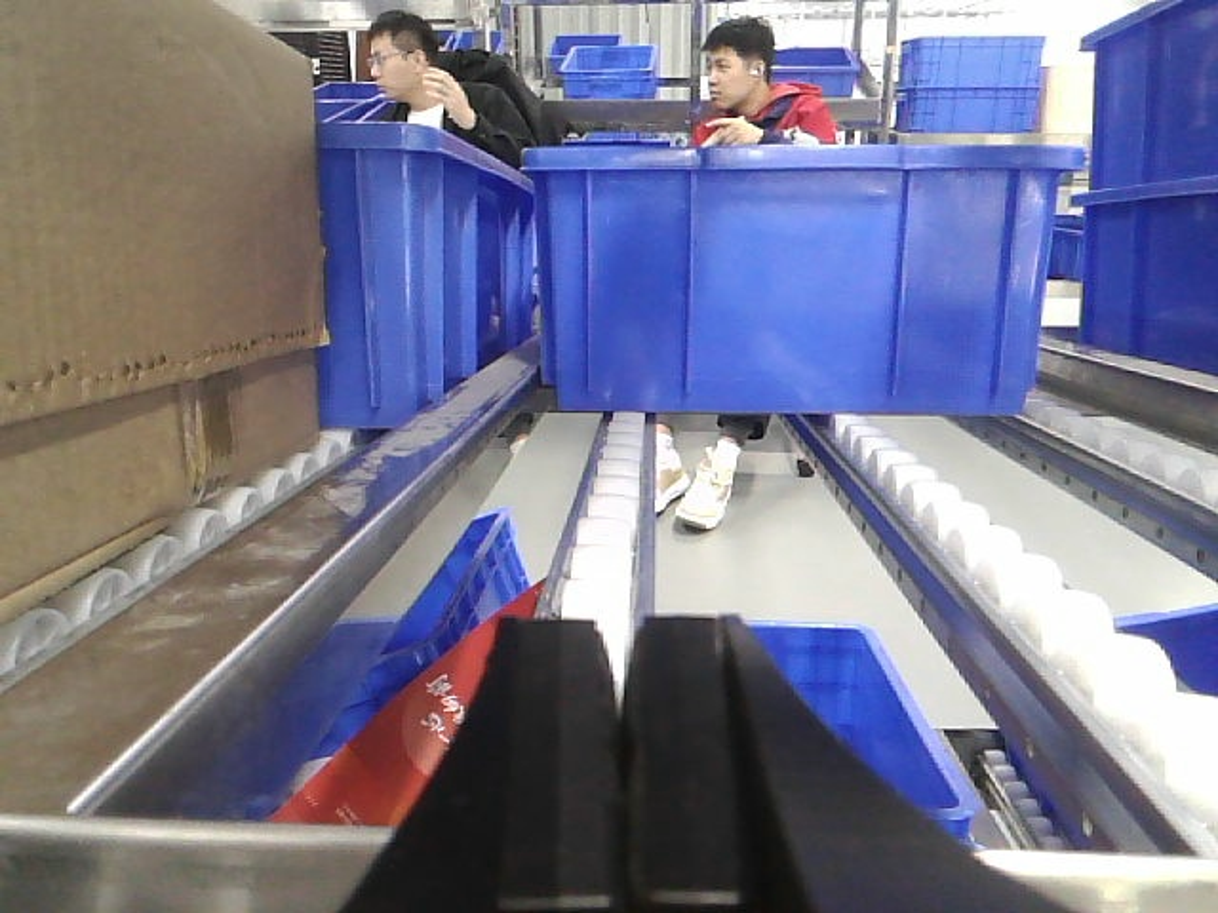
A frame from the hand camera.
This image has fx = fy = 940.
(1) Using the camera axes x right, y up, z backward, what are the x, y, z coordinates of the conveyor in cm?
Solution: (-10.3, -6.5, -19.9)
